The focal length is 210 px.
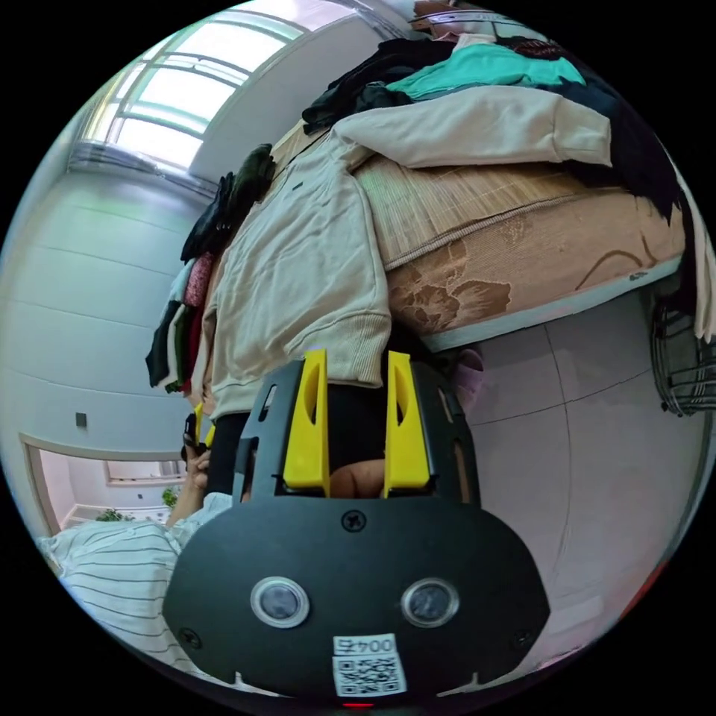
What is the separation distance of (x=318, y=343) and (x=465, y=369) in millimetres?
654

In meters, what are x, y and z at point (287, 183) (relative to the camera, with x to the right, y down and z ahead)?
(-0.255, -0.641, 0.557)

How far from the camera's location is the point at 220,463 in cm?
40.8

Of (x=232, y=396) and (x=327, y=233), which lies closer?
(x=327, y=233)

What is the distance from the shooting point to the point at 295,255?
392mm

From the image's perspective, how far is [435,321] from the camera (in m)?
0.345

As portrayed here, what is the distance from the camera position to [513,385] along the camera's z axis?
682 millimetres

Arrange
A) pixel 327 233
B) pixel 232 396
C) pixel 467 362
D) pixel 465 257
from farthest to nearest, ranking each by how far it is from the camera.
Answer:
pixel 467 362 > pixel 232 396 > pixel 327 233 > pixel 465 257

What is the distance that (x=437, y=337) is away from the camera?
40.6cm

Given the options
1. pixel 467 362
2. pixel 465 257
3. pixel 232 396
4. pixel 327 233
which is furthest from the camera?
pixel 467 362

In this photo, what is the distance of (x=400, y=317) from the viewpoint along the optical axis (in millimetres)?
342

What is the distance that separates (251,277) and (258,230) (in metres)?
0.233

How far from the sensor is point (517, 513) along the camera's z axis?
550 mm

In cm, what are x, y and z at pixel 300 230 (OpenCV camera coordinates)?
(-13.2, -30.1, 40.5)

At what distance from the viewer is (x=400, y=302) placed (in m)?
0.313

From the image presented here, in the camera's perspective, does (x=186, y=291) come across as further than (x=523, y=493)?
Yes

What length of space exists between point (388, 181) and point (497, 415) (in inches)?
32.72

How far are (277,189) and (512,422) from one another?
4.199 ft

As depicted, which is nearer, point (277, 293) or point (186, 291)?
point (277, 293)

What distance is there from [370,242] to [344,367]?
0.189 m

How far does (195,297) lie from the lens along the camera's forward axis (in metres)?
0.964

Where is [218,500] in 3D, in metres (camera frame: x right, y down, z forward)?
(-0.310, 0.301, 0.339)

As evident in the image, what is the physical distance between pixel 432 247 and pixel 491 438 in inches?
30.24
